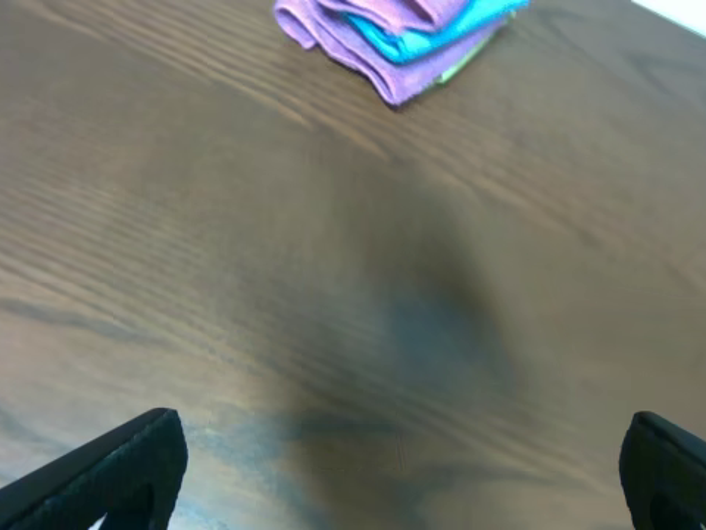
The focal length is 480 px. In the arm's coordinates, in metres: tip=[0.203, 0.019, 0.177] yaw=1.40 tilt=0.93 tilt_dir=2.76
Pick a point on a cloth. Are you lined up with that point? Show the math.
Cloth: at (309, 22)
Where the gripper would land if lowered vertically: (302, 470)
Offset right in the image ~ -0.026 m
Offset up in the image ~ 0.305 m
Image right, in the arm's axes = (cos(yaw), sin(yaw)) = (cos(1.40), sin(1.40)) = (0.170, 0.985)
Image up, in the arm's axes = (-sin(yaw), cos(yaw)) = (-0.985, 0.170)
Move = offset right * image right + offset up * image up = -0.026 * (0.170, 0.985) + 0.305 * (-0.985, 0.170) = (-0.305, 0.026) m
Target = tip + move = (0.203, 0.019) + (-0.305, 0.026) = (-0.102, 0.045) m
Length of the move = sqrt((-0.305)**2 + 0.026**2) = 0.306 m
Lined up (within 0.02 m)? 0.306 >= 0.02, so no
